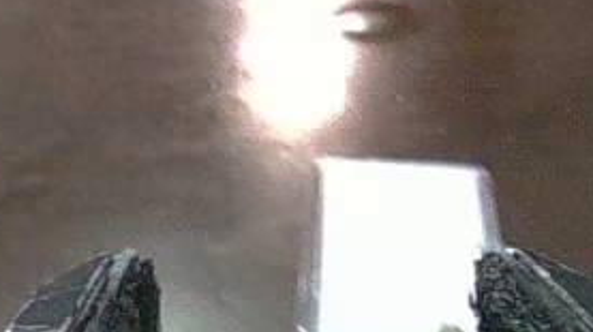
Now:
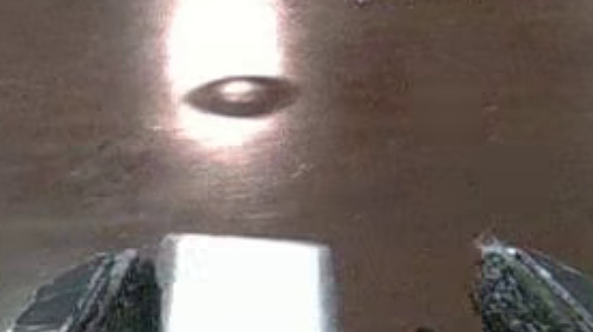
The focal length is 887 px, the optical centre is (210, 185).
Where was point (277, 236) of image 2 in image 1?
[424, 158]
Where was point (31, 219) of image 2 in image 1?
[163, 143]
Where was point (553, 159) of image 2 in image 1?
out of view
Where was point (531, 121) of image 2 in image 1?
out of view
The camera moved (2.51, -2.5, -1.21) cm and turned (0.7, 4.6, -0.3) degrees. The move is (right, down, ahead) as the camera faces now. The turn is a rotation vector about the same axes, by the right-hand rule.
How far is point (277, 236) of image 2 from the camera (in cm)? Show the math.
Match in image 1: (424, 158)
Lens distortion: small
Corrected for the turn = (424, 158) rotated by (-0.7, -4.6, 0.3) degrees = (350, 170)
Disparity in x = 350 - 277 = 73 px
Pixels from centre = 350 - 210 = 140 px
Depth = (focal length × move right - pixels from centre × move ahead) / disparity = (887 × 2.51 - 140 × (-1.21)) / 73 = (2226.37 - (-169.4)) / 73 = 2395.77 / 73 = 32.8 cm
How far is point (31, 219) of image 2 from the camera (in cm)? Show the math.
Match in image 1: (163, 143)
Lens distortion: small
Corrected for the turn = (163, 143) rotated by (-0.7, -4.6, 0.3) degrees = (91, 153)
Disparity in y = 153 - 219 = -66 px
Pixels from centre = 153 - 185 = -32 px
Depth = (focal length × move down - pixels from centre × move ahead) / disparity = (887 × (-2.5) - (-32) × (-1.21)) / (-66) = (-2217.5 - 38.72) / (-66) = -2256.22 / (-66) = 34.2 cm
